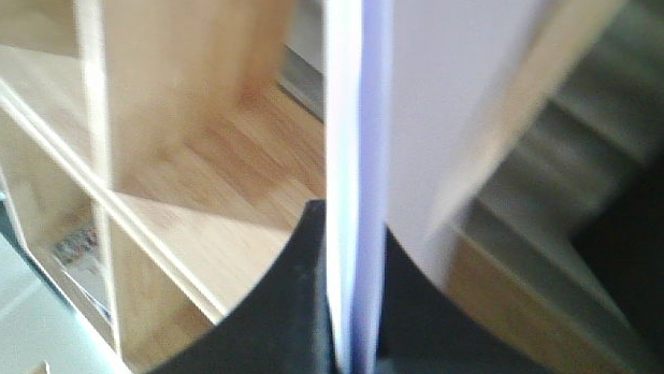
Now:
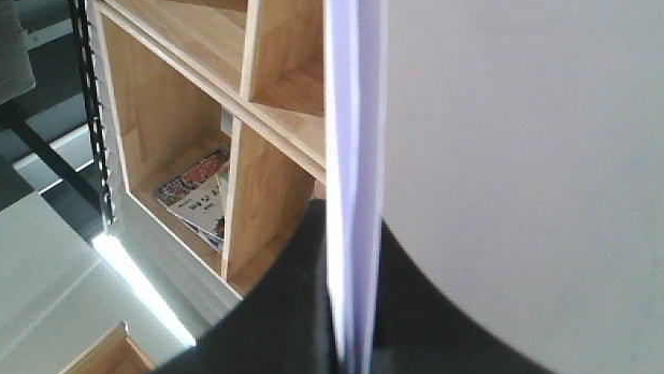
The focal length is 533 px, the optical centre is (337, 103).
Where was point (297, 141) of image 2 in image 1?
[162, 245]
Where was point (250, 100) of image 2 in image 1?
[112, 189]
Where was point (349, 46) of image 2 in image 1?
moved
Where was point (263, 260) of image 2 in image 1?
[169, 333]
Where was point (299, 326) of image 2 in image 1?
on the gripper
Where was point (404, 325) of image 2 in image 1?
on the gripper
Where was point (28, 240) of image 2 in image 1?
out of view
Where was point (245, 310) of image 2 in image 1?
on the gripper
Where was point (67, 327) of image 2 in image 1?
out of view
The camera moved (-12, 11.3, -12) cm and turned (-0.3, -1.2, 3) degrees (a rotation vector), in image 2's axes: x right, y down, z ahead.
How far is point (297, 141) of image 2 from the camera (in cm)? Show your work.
In image 1: (162, 245)
Lens distortion: small
Corrected for the turn = (162, 245) rotated by (0.3, 1.2, -3) degrees = (182, 250)
Shift in x = 182 - 297 = -115 px
Pixels from centre = 182 - 337 = -155 px
Depth = (focal length * move right - pixels from centre * move ahead) / shift = (533 * (-12) - (-155) * (-12)) / (-115) = (-6396 - 1860) / (-115) = -8256 / (-115) = 71.8 cm
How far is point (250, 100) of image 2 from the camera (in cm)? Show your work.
In image 1: (112, 189)
Lens distortion: small
Corrected for the turn = (112, 189) rotated by (0.3, 1.2, -3) degrees = (130, 197)
Shift in x = 130 - 250 = -120 px
Pixels from centre = 130 - 337 = -207 px
Depth = (focal length * move right - pixels from centre * move ahead) / shift = (533 * (-12) - (-207) * (-12)) / (-120) = (-6396 - 2484) / (-120) = -8880 / (-120) = 74.0 cm
